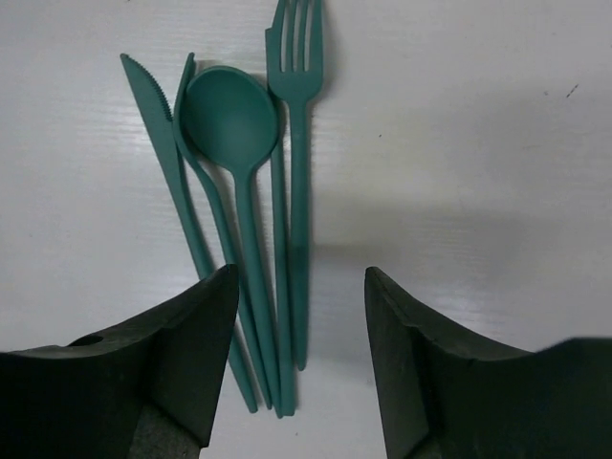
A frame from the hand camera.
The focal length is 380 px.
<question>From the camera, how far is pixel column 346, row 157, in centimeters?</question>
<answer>16.9cm</answer>
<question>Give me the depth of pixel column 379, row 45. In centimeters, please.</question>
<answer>15.7cm</answer>
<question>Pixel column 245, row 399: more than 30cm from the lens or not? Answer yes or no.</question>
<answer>No</answer>
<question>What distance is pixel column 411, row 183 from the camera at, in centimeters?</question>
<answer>16.8cm</answer>
